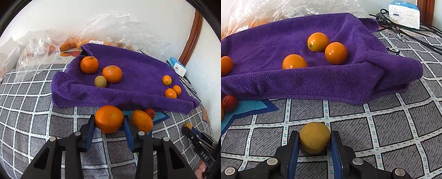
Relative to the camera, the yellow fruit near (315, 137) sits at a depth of 10.1 cm.
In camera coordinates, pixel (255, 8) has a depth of 33.6 cm.
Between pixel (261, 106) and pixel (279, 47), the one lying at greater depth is pixel (279, 47).
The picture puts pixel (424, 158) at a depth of 9.4 cm.
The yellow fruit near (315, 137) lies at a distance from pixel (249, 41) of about 31.1 cm.
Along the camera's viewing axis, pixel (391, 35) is 25.6 cm out.
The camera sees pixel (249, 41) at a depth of 29.1 cm.
